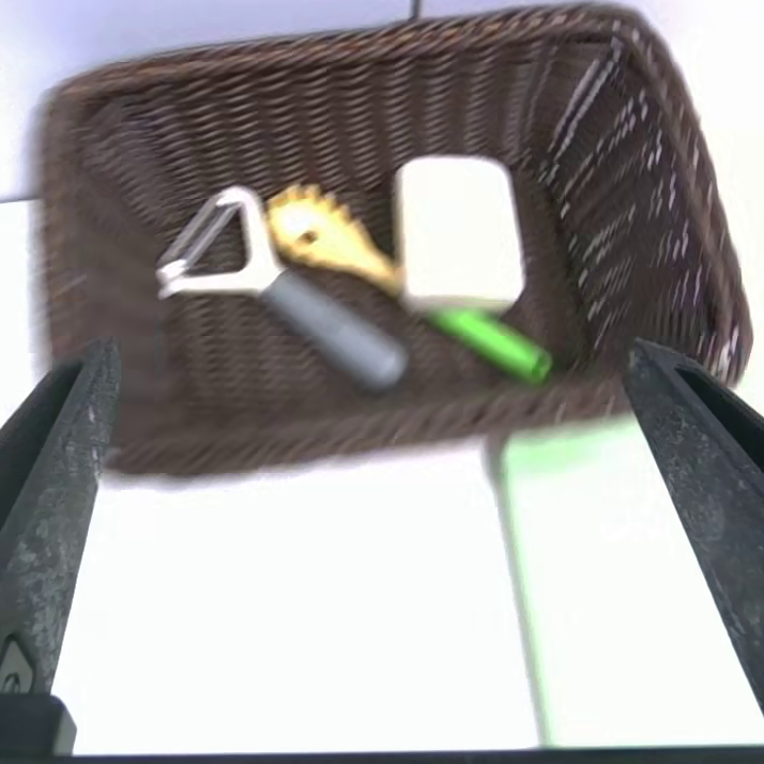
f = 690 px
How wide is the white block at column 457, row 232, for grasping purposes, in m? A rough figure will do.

0.07 m

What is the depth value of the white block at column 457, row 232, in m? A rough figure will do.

0.37 m

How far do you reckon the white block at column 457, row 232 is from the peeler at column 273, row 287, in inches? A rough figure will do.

4 in

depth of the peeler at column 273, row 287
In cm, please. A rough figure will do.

39 cm

